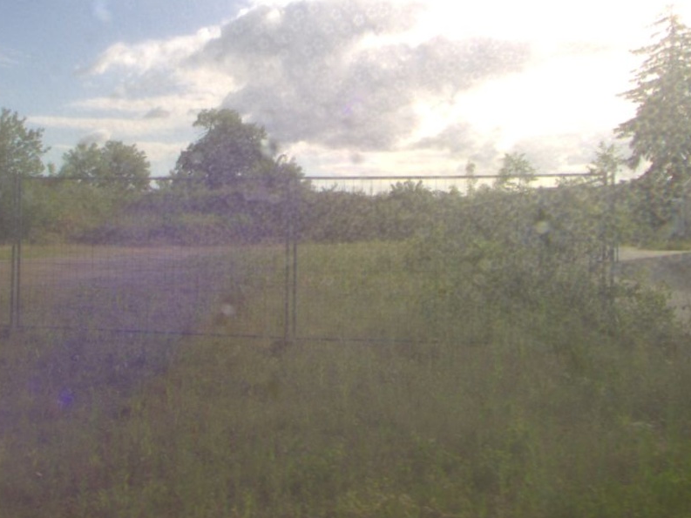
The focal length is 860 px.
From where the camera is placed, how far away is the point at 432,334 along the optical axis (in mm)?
10080

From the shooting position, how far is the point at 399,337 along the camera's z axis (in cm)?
1045

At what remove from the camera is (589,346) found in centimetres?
804

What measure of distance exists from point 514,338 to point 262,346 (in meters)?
2.84

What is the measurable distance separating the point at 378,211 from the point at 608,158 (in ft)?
183

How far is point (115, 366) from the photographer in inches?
320

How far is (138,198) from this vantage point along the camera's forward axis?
67.5 m

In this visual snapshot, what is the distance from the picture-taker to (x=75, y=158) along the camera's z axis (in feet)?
238

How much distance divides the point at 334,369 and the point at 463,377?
122 cm

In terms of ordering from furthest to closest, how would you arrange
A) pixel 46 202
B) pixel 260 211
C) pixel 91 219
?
pixel 260 211 → pixel 91 219 → pixel 46 202

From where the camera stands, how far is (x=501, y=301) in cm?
1265

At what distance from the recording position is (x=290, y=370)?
326 inches

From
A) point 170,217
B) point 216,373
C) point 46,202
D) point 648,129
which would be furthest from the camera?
point 648,129

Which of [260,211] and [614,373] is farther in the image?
[260,211]

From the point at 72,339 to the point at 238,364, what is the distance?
8.93ft

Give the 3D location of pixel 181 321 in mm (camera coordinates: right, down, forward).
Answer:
(-2223, 817, 11341)

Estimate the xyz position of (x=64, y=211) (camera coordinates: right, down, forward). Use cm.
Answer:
(-1772, -284, 5168)

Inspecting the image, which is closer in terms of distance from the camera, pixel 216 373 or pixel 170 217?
pixel 216 373

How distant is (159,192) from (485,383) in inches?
2303

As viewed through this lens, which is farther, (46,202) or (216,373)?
(46,202)

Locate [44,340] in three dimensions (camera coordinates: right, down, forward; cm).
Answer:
(-329, 87, 897)

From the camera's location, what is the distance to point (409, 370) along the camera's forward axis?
800cm

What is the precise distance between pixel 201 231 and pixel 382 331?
4688cm
